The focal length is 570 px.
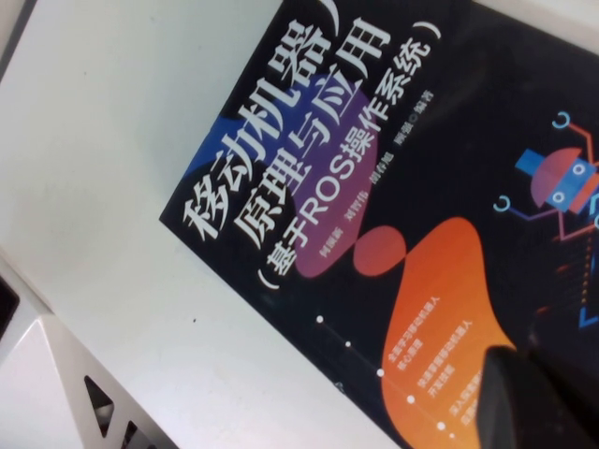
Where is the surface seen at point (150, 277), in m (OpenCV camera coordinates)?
(-0.107, 0.029, 0.413)

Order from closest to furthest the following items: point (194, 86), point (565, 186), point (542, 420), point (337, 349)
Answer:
point (542, 420)
point (565, 186)
point (337, 349)
point (194, 86)

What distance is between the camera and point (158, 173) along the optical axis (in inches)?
16.44

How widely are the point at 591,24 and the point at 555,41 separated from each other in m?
0.02

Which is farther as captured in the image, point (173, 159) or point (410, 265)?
point (173, 159)

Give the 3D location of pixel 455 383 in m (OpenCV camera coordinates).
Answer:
(0.063, 0.059, 0.228)

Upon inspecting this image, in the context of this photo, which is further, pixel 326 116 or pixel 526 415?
pixel 326 116

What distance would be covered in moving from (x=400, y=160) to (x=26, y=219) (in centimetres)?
36.6

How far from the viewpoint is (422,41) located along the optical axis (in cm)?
25.3

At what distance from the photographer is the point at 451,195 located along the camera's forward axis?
0.24 m

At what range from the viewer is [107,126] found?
0.45 meters

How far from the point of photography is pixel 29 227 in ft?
1.60

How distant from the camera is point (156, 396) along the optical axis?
399mm

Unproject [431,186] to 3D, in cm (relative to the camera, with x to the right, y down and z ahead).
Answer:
(5.8, -2.2, 24.4)

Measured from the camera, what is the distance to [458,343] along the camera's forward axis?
0.23 metres

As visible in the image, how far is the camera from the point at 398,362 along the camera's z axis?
0.789 feet

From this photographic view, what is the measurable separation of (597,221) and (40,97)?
1.490 ft

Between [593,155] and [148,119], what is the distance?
314 millimetres

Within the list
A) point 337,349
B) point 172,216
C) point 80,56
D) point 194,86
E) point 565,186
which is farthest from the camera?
point 80,56

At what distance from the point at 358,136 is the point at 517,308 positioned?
10.3 cm

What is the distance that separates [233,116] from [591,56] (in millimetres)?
170

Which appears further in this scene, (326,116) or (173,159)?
(173,159)

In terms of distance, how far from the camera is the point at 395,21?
261 millimetres
